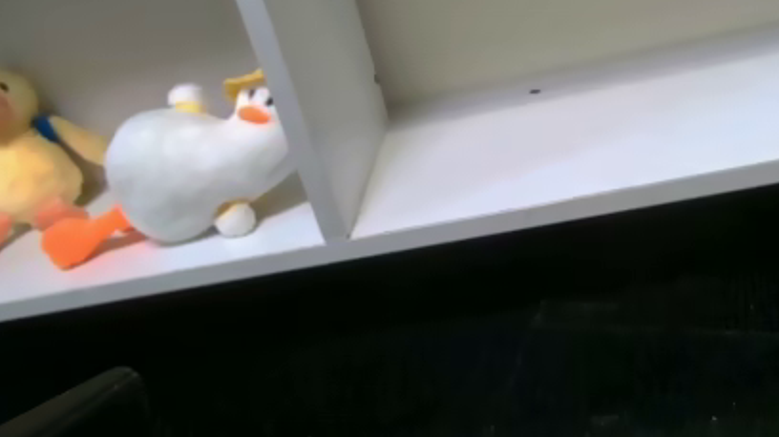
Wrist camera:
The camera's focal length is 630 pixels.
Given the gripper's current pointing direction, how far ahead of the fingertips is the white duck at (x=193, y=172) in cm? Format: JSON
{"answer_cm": 22.4}
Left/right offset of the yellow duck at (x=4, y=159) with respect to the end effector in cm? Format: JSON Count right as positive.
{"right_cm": -30.4}
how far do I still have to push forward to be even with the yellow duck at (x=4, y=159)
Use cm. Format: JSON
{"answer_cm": 30.0}
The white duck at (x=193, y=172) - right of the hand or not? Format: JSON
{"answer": false}
